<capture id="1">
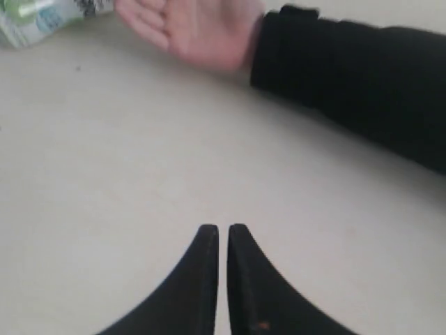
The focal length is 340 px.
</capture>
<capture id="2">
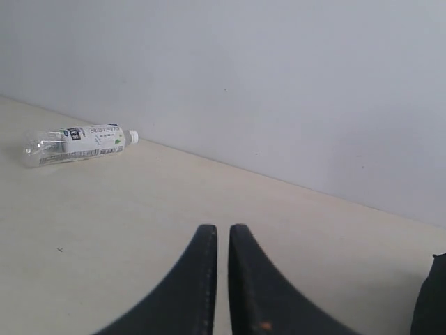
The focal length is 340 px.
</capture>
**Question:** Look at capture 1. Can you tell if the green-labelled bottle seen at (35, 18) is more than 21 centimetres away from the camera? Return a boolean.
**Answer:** true

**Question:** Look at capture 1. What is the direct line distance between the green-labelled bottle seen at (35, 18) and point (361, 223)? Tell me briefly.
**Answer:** Somewhere around 40.1 centimetres.

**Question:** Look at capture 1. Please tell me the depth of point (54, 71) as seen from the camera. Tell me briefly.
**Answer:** Roughly 38.9 centimetres from the viewpoint.

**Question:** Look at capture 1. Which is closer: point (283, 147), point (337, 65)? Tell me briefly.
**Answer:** Point (337, 65) is in front.

